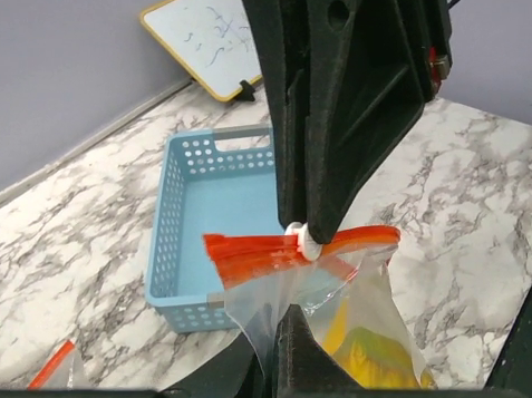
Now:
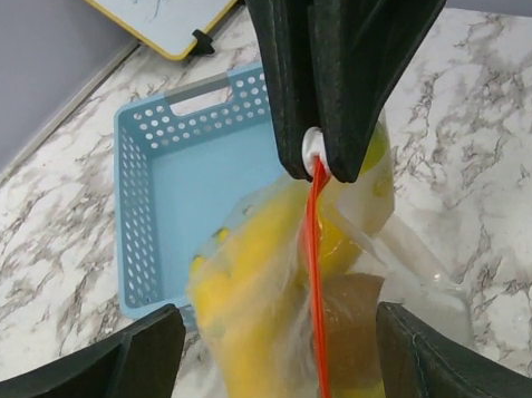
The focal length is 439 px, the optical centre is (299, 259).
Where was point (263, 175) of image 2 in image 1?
hidden
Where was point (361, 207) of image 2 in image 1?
moved
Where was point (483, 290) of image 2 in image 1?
[446, 329]
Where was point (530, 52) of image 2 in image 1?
[516, 150]
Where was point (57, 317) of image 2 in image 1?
[79, 290]
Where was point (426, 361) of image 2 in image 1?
on the gripper
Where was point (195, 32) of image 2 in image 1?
[242, 82]
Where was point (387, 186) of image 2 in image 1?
moved
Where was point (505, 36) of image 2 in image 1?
[498, 133]
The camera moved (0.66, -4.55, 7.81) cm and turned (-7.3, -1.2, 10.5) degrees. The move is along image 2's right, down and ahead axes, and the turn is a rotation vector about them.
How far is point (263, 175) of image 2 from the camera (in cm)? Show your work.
Match in image 1: hidden, so can't triangulate
Estimated depth ≈ 53.8 cm
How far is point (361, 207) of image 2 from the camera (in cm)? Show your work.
Match in image 1: it moved, so can't triangulate
Estimated depth ≈ 17.0 cm
